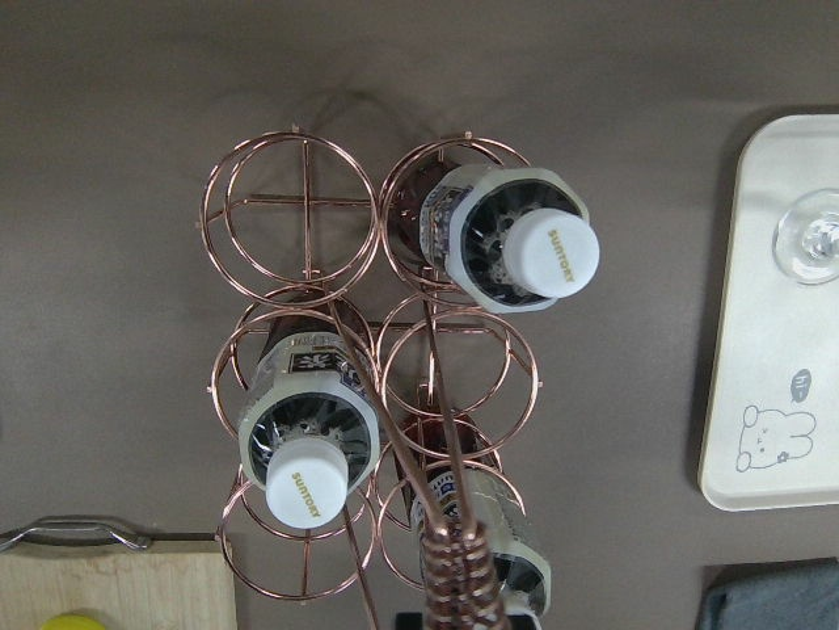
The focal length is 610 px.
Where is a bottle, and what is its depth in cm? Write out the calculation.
Location: (307, 419)
Edges: (247, 401), (378, 448)
Size in pixels = √((378 - 247)² + (448 - 401)²) = 139 px
Actual size ≈ 6.4 cm
Distance from the camera = focal length · actual size / size in pixels = 610 · 6.4 / 139 = 28.1 cm
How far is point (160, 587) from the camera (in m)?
0.47
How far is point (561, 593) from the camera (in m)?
0.52
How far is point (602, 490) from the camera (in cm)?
49.3
